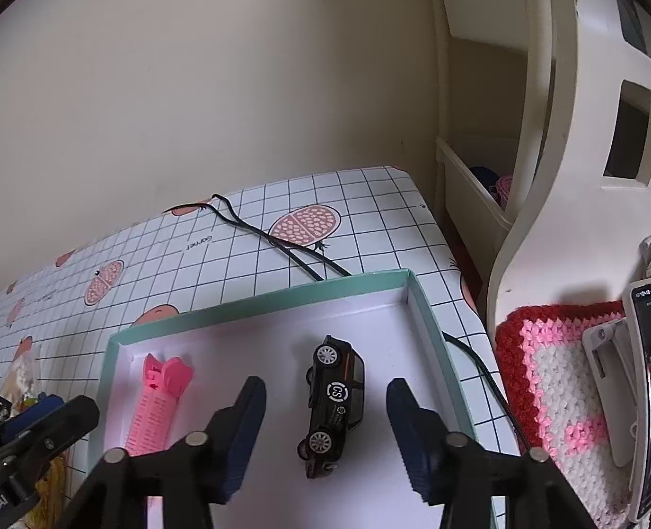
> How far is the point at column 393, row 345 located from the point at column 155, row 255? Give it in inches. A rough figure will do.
approximately 11in
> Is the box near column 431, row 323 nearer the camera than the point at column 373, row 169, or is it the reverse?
the box near column 431, row 323
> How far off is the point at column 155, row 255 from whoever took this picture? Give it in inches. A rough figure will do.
approximately 12in
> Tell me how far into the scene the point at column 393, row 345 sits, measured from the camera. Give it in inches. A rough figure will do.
approximately 7in
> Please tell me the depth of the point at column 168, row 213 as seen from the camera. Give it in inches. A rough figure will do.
approximately 14in
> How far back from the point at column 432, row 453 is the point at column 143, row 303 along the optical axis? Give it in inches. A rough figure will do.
approximately 7in
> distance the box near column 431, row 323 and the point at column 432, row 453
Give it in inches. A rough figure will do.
approximately 4in
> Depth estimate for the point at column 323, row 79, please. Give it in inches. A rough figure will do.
approximately 13in
